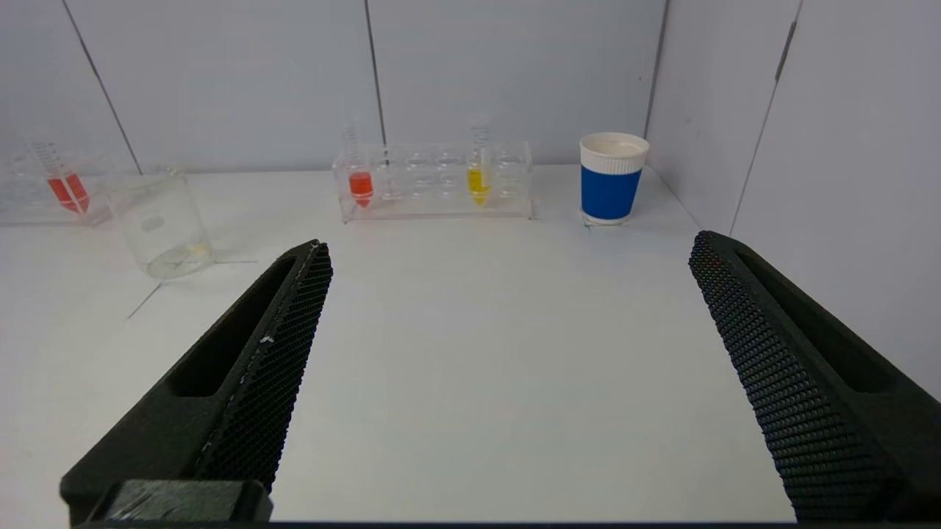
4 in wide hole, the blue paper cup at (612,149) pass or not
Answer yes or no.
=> yes
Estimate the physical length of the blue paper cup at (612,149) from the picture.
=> My estimate is 10.8 cm.
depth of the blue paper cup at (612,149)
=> Depth: 56.7 cm.
